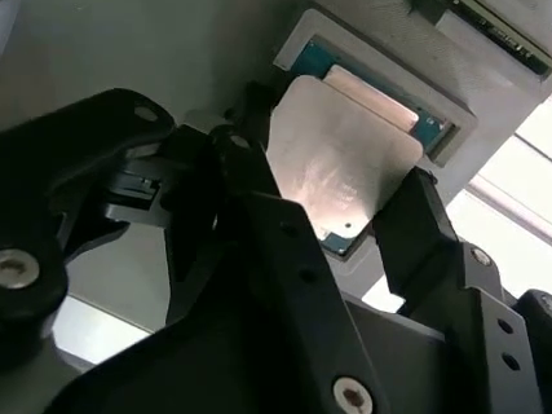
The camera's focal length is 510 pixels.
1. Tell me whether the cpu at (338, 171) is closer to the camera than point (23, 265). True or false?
false
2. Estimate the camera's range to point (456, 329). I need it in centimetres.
~9.4 centimetres
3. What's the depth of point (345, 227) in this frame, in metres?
~0.152 metres
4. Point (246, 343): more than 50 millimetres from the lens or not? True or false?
true
